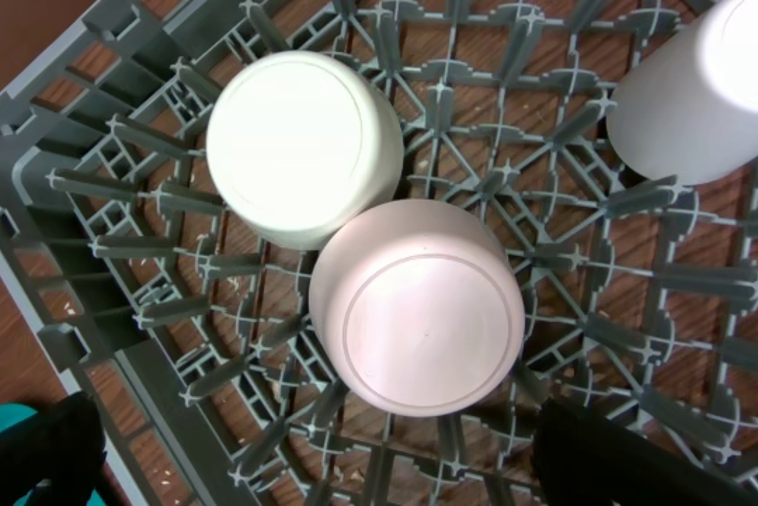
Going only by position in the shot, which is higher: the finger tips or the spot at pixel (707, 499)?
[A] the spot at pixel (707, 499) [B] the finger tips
[B] the finger tips
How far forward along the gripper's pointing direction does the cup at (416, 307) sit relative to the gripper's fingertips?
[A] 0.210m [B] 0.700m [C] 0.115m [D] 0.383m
[C] 0.115m
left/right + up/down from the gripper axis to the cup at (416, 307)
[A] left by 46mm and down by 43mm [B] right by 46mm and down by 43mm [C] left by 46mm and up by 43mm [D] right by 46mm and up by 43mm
[B] right by 46mm and down by 43mm
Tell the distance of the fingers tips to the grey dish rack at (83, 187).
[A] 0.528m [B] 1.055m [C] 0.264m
[C] 0.264m
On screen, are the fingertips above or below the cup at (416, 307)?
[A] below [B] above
[A] below
